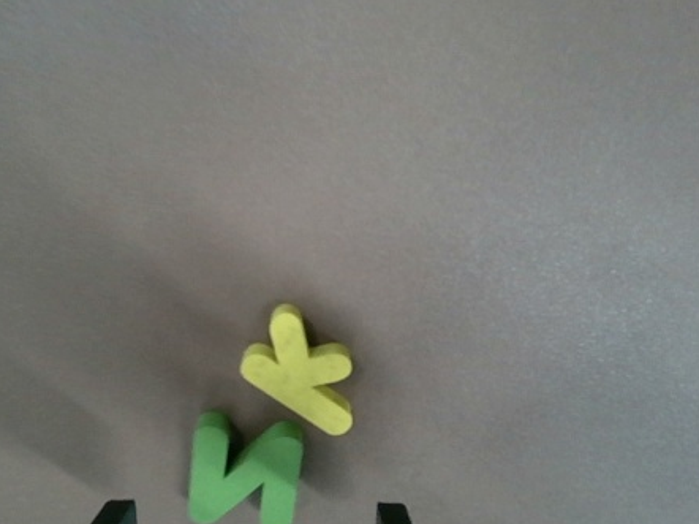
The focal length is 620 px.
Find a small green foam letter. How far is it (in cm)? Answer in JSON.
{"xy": [222, 480], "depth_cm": 16.9}
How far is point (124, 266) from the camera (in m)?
0.16
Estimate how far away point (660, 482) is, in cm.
17.4
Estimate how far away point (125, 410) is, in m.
0.17
